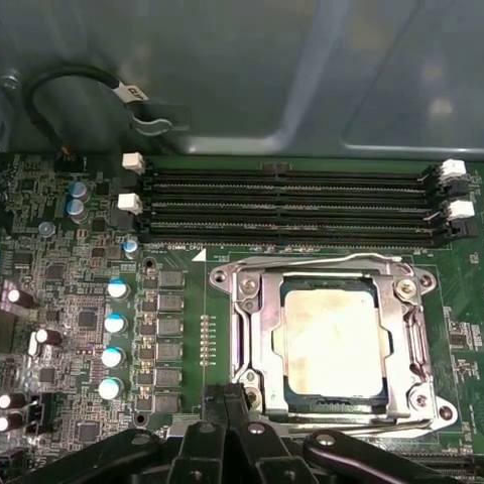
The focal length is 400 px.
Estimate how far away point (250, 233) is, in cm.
18.6
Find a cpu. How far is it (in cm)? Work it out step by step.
Pixel: (331, 338)
Edge pixels: (328, 288), (328, 396)
Span in pixels = 396 - 288 = 108 px
Real span ≈ 4.4 cm
Depth = focal length · real span / span in pixels = 400 · 4.4 / 108 = 16.3 cm
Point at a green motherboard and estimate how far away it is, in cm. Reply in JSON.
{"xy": [180, 253], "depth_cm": 18.5}
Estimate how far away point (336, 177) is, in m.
0.194
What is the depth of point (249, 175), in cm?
19.4
